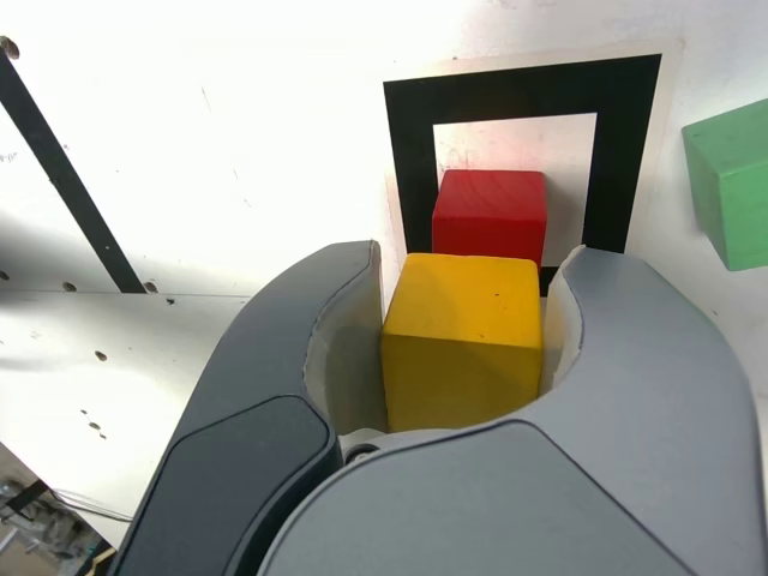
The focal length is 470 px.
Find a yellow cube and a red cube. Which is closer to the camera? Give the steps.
Yellow cube: pixel (462, 327), depth ≈ 11.4 cm
Red cube: pixel (489, 210), depth ≈ 16.7 cm
Compare the depths: 11.4 < 16.7
Answer: yellow cube
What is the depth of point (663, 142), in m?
0.17
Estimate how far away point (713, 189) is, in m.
0.15
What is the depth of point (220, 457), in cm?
6.9
